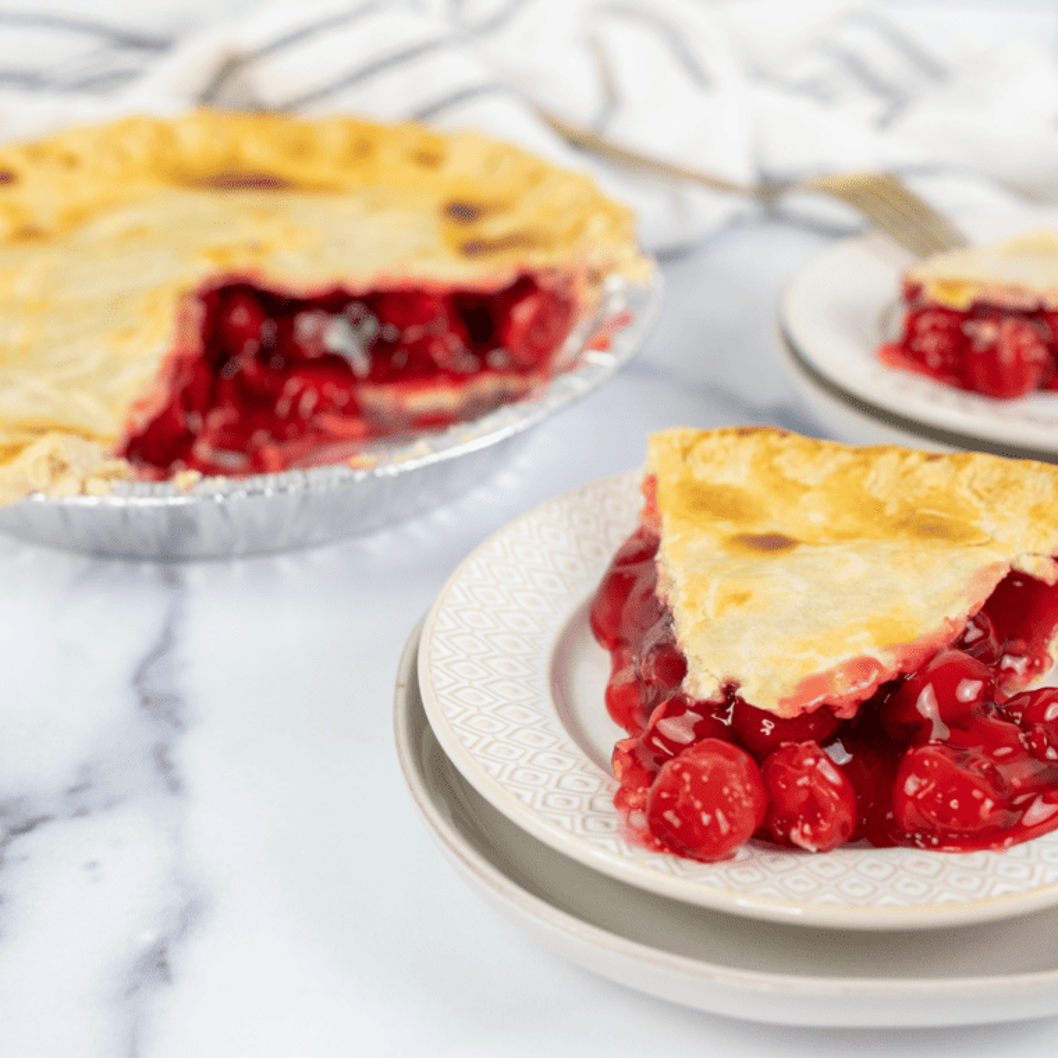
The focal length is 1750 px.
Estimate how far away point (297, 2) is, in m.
0.716
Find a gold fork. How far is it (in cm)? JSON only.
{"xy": [845, 187], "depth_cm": 66.7}
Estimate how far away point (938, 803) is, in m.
0.406
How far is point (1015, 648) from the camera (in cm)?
45.3
